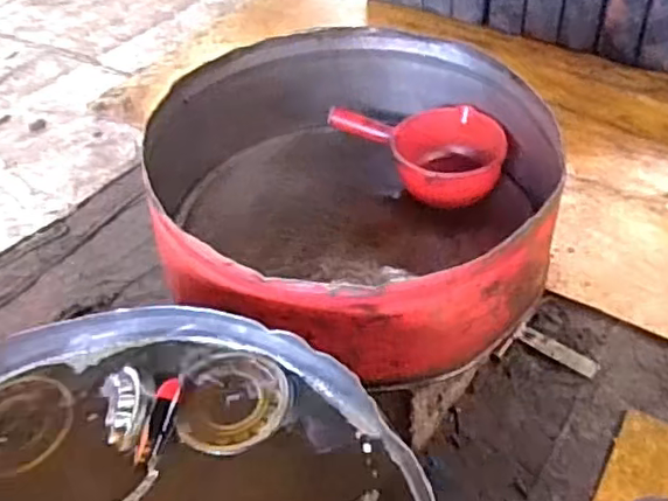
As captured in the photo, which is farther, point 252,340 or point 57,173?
point 57,173

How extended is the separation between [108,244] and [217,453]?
2.449 feet

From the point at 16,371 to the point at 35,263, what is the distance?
571mm

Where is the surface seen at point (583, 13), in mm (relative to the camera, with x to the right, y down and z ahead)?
(576, -547, 1594)

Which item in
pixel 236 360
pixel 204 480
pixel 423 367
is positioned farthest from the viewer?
pixel 423 367

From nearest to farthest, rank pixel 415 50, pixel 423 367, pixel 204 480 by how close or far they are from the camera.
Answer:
pixel 204 480 < pixel 423 367 < pixel 415 50

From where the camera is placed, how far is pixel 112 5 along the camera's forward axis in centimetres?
188.8

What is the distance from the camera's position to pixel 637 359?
107.4cm

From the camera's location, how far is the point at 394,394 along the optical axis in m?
0.85

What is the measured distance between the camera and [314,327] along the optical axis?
775 mm

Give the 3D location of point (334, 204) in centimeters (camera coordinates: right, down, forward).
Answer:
(0.2, -7.5, 116.0)

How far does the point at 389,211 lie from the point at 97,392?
536 millimetres

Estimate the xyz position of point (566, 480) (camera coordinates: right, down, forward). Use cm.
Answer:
(30.8, 30.2, 95.7)

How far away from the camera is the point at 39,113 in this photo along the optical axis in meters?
1.62

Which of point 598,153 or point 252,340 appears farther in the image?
point 598,153

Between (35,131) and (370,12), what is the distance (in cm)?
88.3

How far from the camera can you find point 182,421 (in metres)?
0.69

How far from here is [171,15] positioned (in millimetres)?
1870

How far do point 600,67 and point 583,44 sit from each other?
0.08m

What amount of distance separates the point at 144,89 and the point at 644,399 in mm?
1223

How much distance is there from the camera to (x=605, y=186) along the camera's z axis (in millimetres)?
1344

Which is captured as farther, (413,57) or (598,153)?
(598,153)

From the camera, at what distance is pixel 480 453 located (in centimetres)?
98.9
